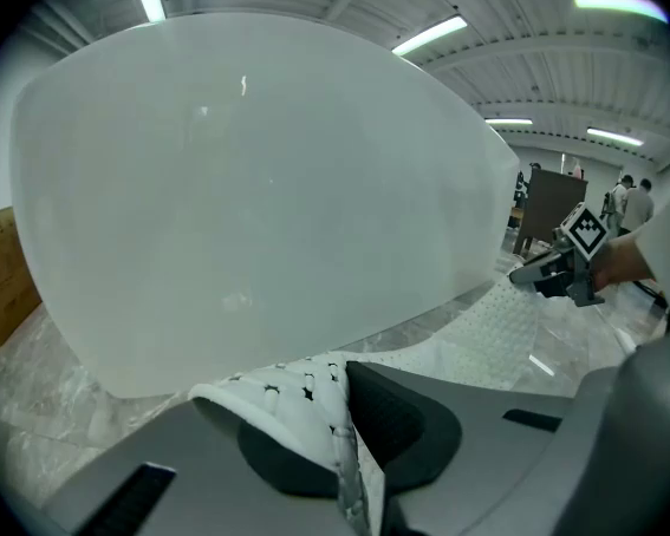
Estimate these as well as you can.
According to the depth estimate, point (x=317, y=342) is 350 mm from the camera.
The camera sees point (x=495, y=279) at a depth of 746 mm.
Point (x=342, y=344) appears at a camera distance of 385 mm.
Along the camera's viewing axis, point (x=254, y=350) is 292 mm out.
